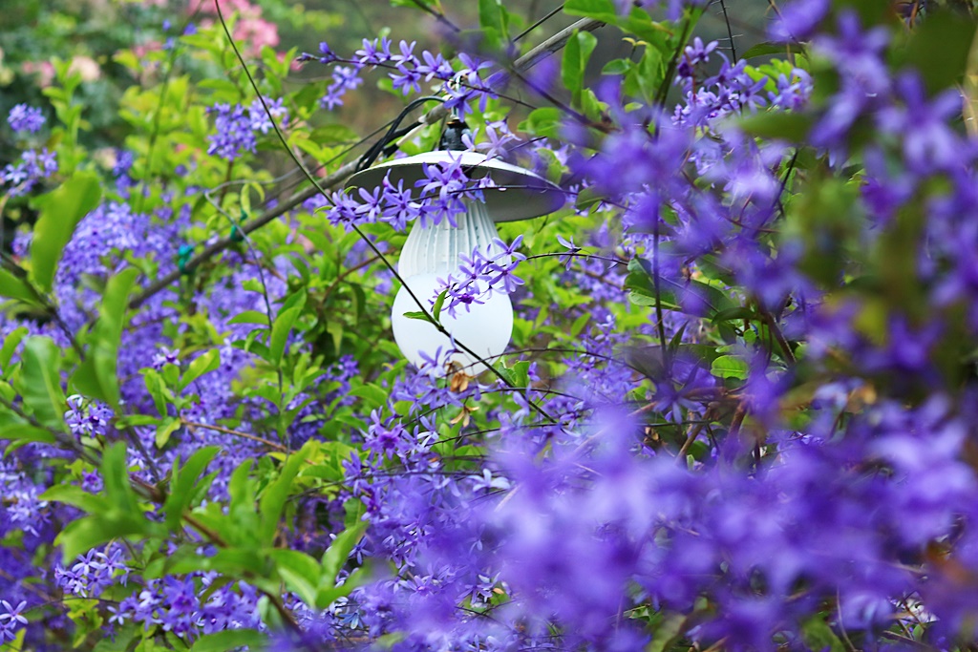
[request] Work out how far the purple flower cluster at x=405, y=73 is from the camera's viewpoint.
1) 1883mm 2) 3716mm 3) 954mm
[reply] 3
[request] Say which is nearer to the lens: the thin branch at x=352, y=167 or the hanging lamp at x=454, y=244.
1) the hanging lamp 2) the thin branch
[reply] 1
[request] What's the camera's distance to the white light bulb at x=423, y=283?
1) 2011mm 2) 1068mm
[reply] 2
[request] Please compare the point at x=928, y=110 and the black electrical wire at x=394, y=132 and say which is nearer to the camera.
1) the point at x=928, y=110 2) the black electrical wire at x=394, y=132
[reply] 1
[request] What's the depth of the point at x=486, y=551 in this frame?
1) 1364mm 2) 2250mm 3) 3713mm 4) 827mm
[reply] 4
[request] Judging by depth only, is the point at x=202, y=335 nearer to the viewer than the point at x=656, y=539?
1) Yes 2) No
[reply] 2
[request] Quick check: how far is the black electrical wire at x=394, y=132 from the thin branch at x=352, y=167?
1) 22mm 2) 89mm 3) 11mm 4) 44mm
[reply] 2
